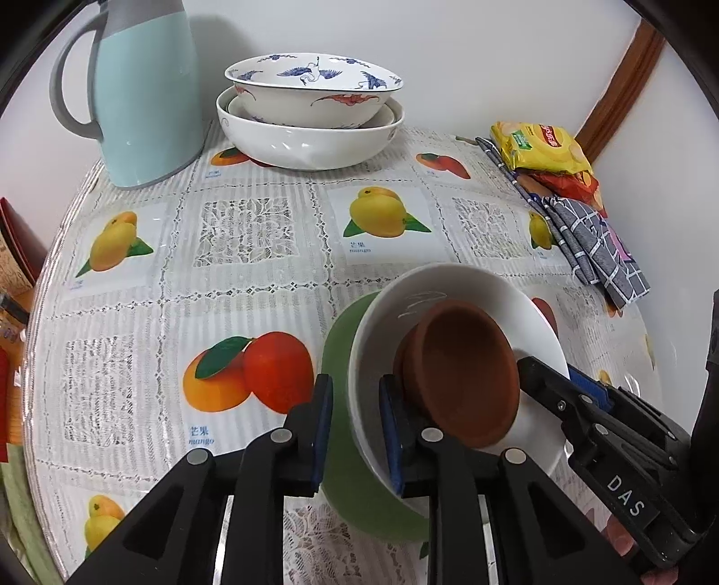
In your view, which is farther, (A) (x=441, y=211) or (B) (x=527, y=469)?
(A) (x=441, y=211)

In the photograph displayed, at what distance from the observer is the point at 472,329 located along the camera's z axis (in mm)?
126

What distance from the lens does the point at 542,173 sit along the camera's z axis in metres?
0.360

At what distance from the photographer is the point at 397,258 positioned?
218mm

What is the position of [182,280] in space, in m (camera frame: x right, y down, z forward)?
(-0.124, -0.024, 0.170)

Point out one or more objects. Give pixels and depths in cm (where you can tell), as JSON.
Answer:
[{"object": "green plate", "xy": [341, 342], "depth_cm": 13.1}, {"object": "table", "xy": [251, 288], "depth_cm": 18.0}, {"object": "pale blue jug", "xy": [143, 90]}, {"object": "crane-painted bowl", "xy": [314, 92], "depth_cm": 16.0}, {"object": "brown bowl", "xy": [463, 373], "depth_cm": 12.5}, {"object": "wider white bowl", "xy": [305, 144], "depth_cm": 18.8}]

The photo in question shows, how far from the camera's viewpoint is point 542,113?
366 millimetres

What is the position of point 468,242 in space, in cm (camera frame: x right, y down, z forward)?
(11.2, -7.0, 25.3)

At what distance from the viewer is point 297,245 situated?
8.01 inches

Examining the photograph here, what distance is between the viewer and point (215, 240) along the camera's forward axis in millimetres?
191

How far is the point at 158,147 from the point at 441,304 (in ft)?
0.946

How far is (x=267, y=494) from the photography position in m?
0.053

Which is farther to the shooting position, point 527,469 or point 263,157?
point 263,157

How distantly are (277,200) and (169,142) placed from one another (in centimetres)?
14.0

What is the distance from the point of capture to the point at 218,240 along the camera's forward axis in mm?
191

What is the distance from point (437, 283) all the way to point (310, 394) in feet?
0.318

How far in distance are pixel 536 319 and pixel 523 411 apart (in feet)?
0.172
